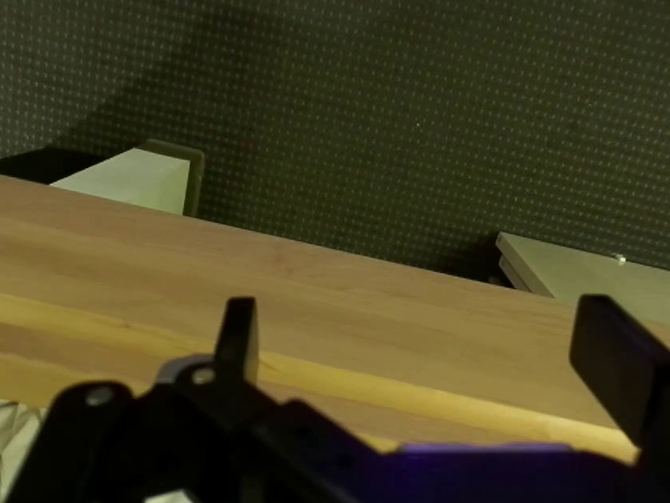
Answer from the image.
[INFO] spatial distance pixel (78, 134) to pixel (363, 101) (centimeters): 69
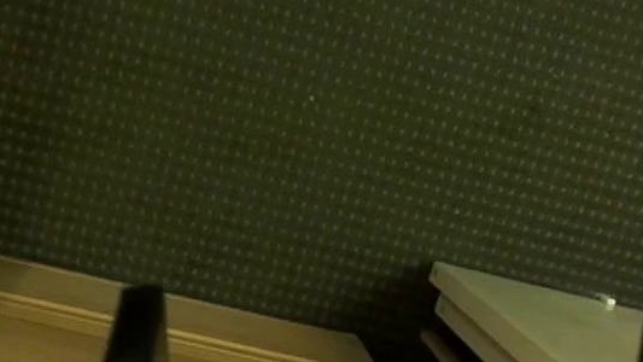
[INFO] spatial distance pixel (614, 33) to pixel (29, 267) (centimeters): 99
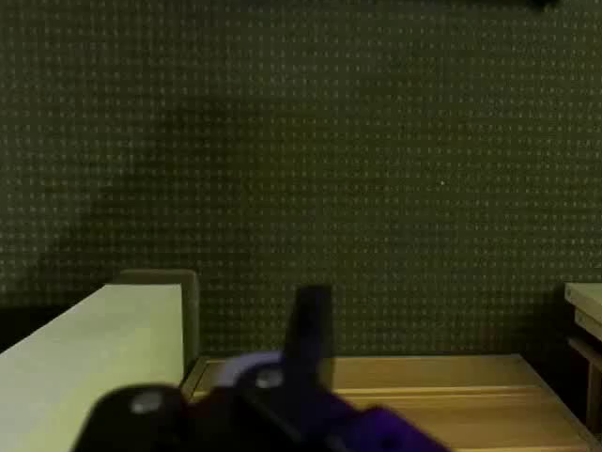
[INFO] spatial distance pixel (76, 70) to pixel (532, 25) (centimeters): 87
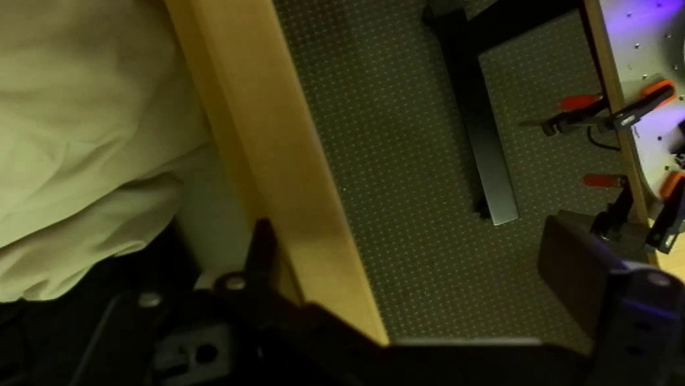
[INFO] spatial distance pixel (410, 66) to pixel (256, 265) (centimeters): 132
